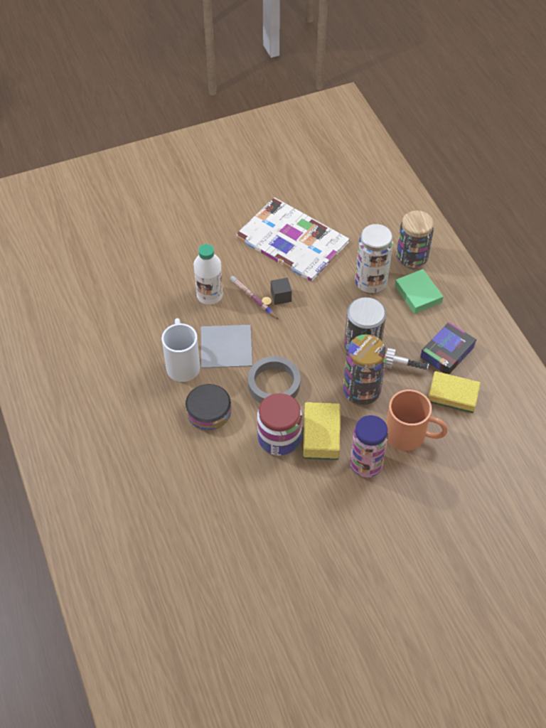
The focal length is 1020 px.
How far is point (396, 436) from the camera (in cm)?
185.9
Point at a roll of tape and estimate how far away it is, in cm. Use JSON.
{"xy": [271, 365], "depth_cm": 198.0}
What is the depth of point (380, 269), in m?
2.03
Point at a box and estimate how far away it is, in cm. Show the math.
Pixel: (419, 291)
Edges: (407, 275), (430, 307)
Span in the image = √((430 - 407)² + (307 - 275)²) = 39 px
Physical span ≈ 8.5 cm
Distance from the camera = focal length · physical span / span in the image = 1020 · 8.5 / 39 = 222.3 cm
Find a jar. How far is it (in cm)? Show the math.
Pixel: (414, 239)
Edges: (410, 267), (419, 211)
Span in the image = √((419 - 410)² + (267 - 211)²) = 57 px
Physical span ≈ 11.8 cm
Distance from the camera = focal length · physical span / span in the image = 1020 · 11.8 / 57 = 211.2 cm
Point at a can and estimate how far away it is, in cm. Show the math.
Pixel: (365, 319)
Edges: (346, 323), (384, 326)
Span in the image = √((384 - 346)² + (326 - 323)²) = 38 px
Physical span ≈ 7.1 cm
Distance from the camera = focal length · physical span / span in the image = 1020 · 7.1 / 38 = 190.6 cm
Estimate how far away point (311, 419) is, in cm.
188.0
